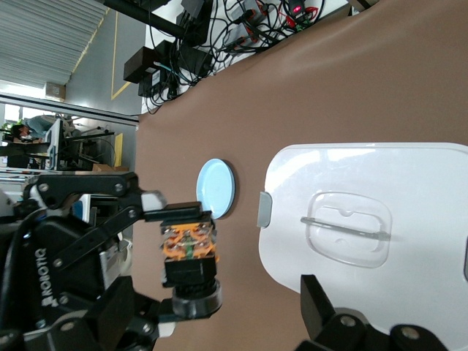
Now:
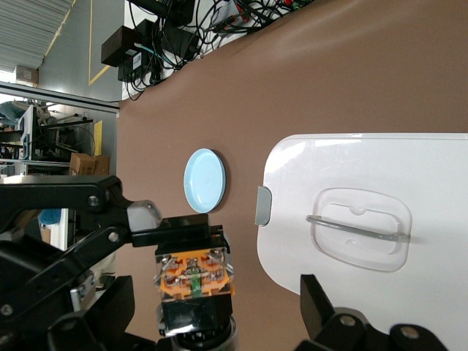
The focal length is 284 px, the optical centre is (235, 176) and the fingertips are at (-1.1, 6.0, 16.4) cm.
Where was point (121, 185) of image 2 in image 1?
[137, 179]
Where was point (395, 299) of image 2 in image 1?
[379, 293]
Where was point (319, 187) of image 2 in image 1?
[313, 192]
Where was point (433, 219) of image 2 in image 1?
[410, 219]
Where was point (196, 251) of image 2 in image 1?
[189, 224]
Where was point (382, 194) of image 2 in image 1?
[367, 198]
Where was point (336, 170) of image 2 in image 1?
[327, 176]
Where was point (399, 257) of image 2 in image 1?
[381, 254]
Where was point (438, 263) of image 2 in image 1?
[414, 259]
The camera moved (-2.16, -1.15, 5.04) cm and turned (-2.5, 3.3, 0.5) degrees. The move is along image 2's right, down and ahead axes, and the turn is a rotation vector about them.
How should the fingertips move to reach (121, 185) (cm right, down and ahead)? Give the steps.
Match in image 1: (137, 179)
Lens distortion: small
Without the rotation = (137, 179) rotated by (2.5, -3.3, -0.5) degrees = (118, 167)
Disparity in y = 167 - 185 = -18 px
Pixels from centre = 167 - 176 = -9 px
Depth = (focal length · move down - pixels from centre · move ahead) / disparity = (284 · (-1.15) - (-9) · 5.04) / (-18) = (-326.6 - (-45.36)) / (-18) = -281.24 / (-18) = 15.6 cm
Right of the camera = (x - centre x) · depth / focal length = (121 - 235) · 15.6 / 284 = -6.3 cm
Down from the camera = (y - centre y) · depth / focal length = (185 - 176) · 15.6 / 284 = 0.5 cm
Offset = (right, down, depth) - fingertips = (-6.3, 0.5, 15.6) - (-1.1, 6.0, 16.4) = (-5.2, -5.5, -0.8) cm
Between the fingers? no
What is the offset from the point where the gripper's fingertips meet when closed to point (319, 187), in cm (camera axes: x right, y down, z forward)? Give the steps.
Match in image 1: (313, 192)
Lens distortion: small
Without the rotation = (313, 192) rotated by (2.5, -3.3, -0.5) degrees = (296, 179)
Disparity in x = 296 - 319 = -23 px
Pixels from centre = 296 - 235 = 61 px
Depth = (focal length · move right - pixels from centre · move ahead) / disparity = (284 · (-2.16) - 61 · 5.04) / (-23) = (-613.44 - 307.44) / (-23) = -920.88 / (-23) = 40.0 cm
Right of the camera = (x - centre x) · depth / focal length = (319 - 235) · 40.0 / 284 = 11.8 cm
Down from the camera = (y - centre y) · depth / focal length = (187 - 176) · 40.0 / 284 = 1.5 cm
Offset = (right, down, depth) - fingertips = (11.8, 1.5, 40.0) - (-1.1, 6.0, 16.4) = (12.9, -4.5, 23.6) cm
Between the fingers? no
